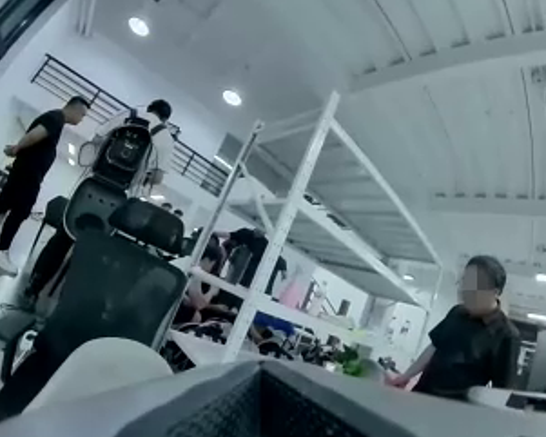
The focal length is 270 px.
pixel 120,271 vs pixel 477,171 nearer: Pixel 120,271
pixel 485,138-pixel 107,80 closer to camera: Pixel 485,138
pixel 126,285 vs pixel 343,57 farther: Pixel 343,57
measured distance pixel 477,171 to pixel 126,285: 3.12 m
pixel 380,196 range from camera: 1.63 m
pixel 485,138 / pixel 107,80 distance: 7.10 m
